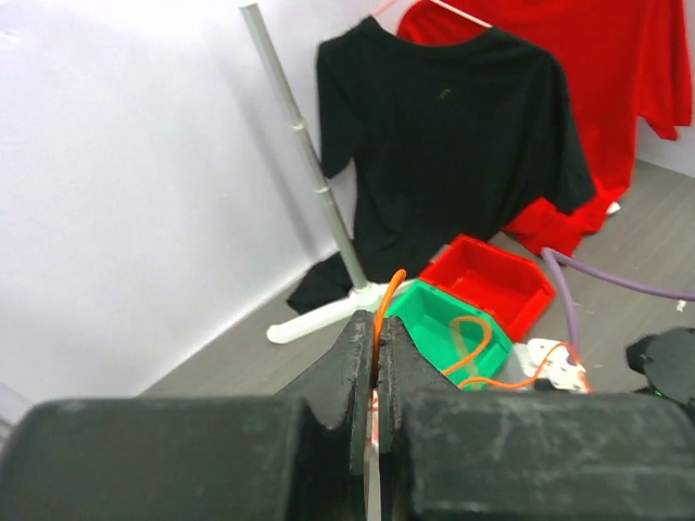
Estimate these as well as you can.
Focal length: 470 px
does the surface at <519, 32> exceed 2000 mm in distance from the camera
No.
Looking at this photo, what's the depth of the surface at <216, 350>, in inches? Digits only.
35.0
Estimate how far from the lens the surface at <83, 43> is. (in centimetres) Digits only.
61.7
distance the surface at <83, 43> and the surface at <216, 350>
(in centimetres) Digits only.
52.7
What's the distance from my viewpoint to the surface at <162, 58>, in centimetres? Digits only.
67.2
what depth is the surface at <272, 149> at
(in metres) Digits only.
0.825
